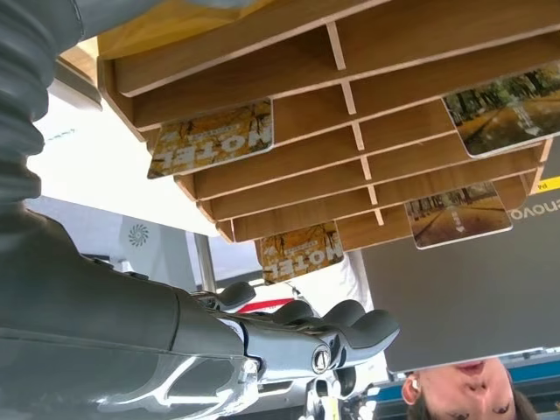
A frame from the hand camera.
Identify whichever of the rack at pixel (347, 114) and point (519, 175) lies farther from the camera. Point (519, 175), by depth.
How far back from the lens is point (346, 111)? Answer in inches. 7.3 in.
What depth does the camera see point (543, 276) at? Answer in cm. About 32.3 cm from the camera.
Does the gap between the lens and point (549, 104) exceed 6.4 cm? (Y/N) Y.
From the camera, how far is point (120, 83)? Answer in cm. Maybe 17.2 cm.
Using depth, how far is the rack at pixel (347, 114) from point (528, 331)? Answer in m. Straight line: 0.264 m.
